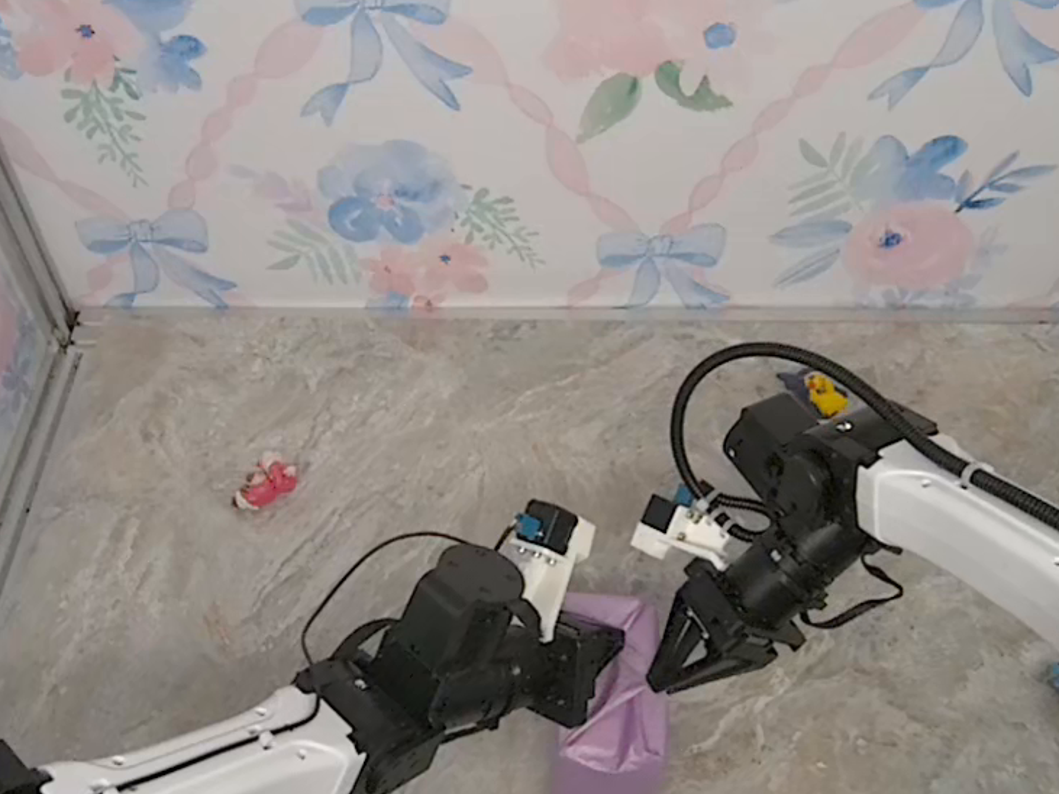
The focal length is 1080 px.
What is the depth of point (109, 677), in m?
0.959
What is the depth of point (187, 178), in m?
1.144
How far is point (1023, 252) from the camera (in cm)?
123.1
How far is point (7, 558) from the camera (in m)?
1.061
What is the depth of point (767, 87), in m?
1.071
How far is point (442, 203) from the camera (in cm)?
118.0
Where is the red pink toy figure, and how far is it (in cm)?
(268, 480), 106.2 cm
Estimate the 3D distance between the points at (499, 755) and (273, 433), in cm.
42.5
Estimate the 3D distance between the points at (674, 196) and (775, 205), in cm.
11.3
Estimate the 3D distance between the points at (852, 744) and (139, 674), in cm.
62.5
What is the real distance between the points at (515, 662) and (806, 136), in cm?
67.5
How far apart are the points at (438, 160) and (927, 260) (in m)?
0.573
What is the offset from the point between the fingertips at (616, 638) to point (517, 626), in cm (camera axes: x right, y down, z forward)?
-7.6, -2.3, -7.5
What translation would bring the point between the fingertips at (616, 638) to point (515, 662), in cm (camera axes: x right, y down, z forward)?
-7.8, -0.4, -10.9
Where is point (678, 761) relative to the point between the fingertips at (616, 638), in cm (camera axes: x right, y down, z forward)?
6.0, 11.9, 7.8
